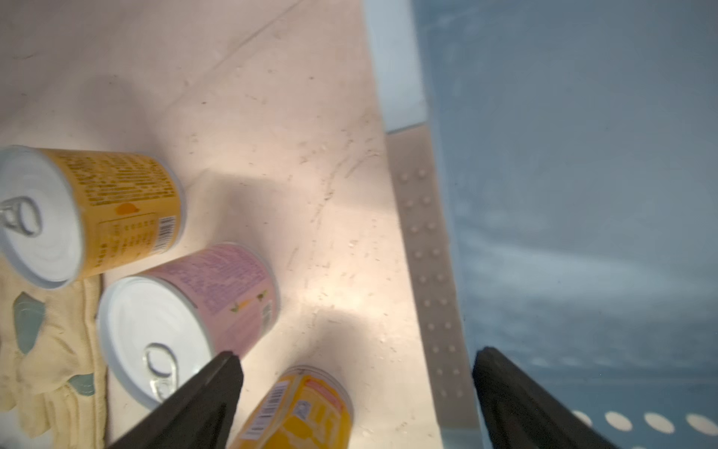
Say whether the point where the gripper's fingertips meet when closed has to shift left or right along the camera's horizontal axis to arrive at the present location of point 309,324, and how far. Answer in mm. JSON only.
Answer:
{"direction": "left", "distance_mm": 33}

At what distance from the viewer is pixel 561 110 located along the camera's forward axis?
0.396ft

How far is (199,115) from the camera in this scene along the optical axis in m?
0.170

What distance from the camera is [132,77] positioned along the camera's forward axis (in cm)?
17.9

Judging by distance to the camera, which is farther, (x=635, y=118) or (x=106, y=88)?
(x=106, y=88)

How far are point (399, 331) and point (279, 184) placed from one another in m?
0.118

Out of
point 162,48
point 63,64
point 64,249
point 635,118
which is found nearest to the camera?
point 635,118

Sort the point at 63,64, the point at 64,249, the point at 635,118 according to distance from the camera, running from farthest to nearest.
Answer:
the point at 63,64, the point at 64,249, the point at 635,118

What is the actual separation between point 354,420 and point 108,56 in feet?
0.995

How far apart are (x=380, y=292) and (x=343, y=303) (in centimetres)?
2.7

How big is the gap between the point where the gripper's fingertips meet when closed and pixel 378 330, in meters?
0.074

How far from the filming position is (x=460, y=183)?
137 mm

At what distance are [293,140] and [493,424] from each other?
0.157m

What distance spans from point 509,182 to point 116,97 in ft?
0.888

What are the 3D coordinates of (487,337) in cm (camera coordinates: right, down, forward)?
(7.8, 6.4, 14.7)

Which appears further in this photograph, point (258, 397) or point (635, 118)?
point (258, 397)

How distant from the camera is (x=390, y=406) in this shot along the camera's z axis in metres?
0.173

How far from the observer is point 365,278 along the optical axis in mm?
161

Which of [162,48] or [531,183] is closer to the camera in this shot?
[531,183]

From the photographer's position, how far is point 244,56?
0.155 m

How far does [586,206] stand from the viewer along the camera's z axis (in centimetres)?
12.5

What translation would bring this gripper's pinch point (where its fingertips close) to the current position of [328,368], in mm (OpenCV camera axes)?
(-19, 49, 86)

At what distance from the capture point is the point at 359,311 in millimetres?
167

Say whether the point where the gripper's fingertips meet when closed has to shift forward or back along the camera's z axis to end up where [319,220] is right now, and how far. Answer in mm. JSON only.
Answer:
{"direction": "forward", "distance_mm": 67}

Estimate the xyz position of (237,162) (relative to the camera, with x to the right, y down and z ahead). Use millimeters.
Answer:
(-79, -36, 170)

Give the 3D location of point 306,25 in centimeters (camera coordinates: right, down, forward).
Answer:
(-2.8, -10.3, 14.3)

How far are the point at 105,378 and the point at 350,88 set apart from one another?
34.3cm
